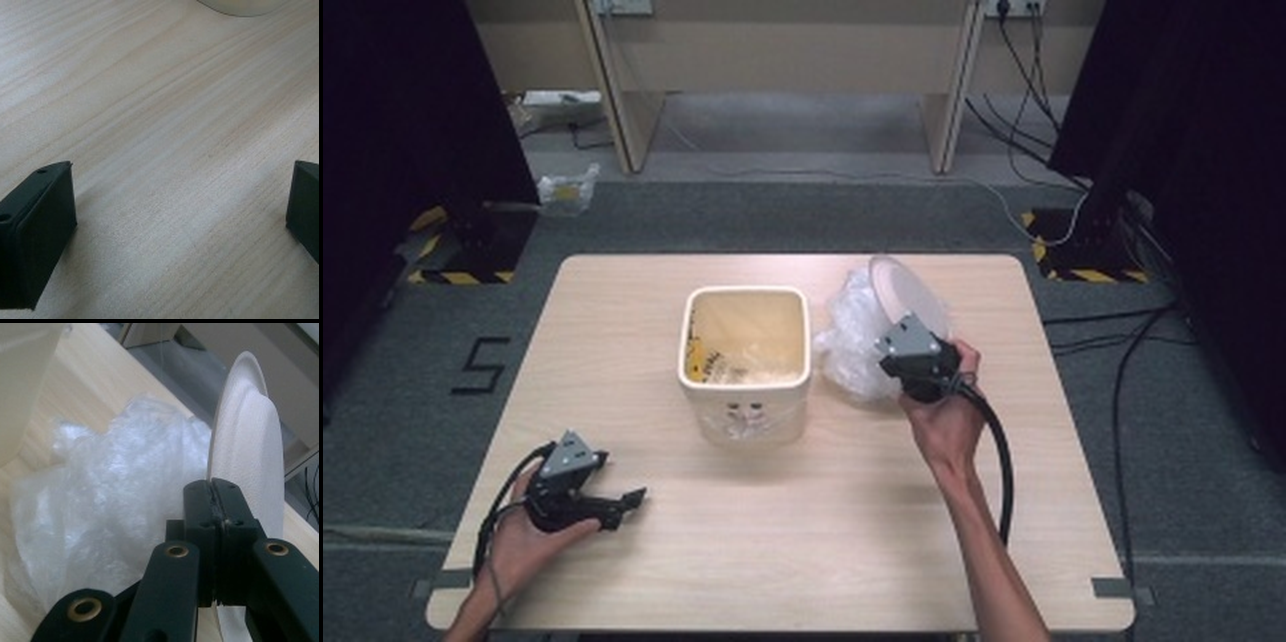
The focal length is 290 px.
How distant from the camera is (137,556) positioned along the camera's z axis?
17.1 centimetres

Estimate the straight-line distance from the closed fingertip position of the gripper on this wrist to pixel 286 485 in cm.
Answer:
168.2

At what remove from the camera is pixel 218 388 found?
1868mm

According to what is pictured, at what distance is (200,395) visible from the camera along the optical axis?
5.582 ft

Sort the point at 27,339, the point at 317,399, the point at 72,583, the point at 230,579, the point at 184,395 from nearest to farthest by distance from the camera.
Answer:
the point at 230,579, the point at 27,339, the point at 72,583, the point at 317,399, the point at 184,395

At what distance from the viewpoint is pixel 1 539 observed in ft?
0.64

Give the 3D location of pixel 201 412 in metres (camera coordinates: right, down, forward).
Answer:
(0.235, -0.388, 1.594)

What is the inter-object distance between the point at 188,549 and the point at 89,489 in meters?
0.12

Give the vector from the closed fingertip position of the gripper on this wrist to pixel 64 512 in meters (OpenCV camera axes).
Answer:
(-0.074, 0.011, 0.066)

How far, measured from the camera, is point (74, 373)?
1.064ft

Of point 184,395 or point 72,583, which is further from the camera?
point 184,395

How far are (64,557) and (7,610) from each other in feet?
0.15

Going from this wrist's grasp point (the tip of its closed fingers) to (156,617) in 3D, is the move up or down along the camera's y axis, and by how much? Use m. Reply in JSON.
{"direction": "down", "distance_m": 0.017}

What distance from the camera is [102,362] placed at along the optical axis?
0.36 metres

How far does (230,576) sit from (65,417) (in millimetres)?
245

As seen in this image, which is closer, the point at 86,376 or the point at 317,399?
the point at 86,376

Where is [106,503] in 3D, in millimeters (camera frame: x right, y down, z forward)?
(-32, 13, 181)

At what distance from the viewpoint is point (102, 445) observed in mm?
202

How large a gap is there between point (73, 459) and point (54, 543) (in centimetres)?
5.3

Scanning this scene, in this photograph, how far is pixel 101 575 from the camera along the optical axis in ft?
0.56

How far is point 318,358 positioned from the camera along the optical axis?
116.5cm

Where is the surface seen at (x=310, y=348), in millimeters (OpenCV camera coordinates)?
(634, -562, 1161)

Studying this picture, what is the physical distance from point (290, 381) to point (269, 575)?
1.42 metres

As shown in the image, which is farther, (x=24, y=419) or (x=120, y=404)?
(x=120, y=404)

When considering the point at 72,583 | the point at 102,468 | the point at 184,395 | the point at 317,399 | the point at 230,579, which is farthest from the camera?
the point at 184,395

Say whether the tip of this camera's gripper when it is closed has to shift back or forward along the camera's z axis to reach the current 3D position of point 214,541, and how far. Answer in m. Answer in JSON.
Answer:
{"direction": "back", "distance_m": 0.033}
